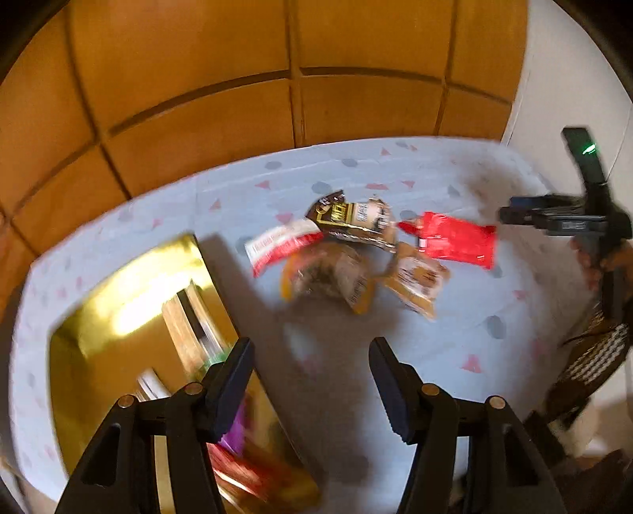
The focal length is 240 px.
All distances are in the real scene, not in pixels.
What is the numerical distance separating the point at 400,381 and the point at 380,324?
0.141 m

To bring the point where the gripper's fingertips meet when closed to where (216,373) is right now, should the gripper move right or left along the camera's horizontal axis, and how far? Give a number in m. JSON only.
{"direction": "left", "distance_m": 0.037}

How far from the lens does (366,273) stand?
0.734 ft

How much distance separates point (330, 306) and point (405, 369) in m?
0.146

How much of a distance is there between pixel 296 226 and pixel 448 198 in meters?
0.247

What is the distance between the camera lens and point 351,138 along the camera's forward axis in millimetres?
475

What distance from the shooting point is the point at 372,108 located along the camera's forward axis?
0.421 metres

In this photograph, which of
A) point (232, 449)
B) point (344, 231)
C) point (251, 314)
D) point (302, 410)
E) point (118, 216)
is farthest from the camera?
point (118, 216)

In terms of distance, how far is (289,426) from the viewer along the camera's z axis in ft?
0.556

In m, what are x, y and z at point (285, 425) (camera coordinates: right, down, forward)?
(-0.022, 0.123, 0.170)

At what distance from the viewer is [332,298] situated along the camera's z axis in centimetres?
23.5

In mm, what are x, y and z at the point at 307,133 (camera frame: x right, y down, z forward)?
(-10, -288, 435)

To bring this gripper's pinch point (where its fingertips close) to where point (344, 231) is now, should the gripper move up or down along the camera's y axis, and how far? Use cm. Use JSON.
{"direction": "up", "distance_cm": 8.2}

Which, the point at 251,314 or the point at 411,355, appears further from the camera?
the point at 251,314

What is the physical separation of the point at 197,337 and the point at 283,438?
0.377 ft

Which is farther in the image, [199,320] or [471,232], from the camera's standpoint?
[471,232]

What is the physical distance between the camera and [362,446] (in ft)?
0.511

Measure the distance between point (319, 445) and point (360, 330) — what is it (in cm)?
10.9

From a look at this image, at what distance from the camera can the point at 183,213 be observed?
326mm

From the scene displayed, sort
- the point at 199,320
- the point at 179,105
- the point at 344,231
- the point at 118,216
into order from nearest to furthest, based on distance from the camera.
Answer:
1. the point at 199,320
2. the point at 344,231
3. the point at 179,105
4. the point at 118,216

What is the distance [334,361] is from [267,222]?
18.8 cm

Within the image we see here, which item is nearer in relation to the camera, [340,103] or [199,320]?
[199,320]

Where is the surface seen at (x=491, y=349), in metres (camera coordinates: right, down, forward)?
(0.184, 0.077, 0.190)

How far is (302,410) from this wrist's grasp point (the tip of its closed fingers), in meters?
0.090

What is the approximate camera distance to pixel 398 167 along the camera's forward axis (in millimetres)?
367

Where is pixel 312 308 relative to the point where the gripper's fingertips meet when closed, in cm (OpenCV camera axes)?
(0.1, -0.2, 9.9)

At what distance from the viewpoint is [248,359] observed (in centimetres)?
10.5
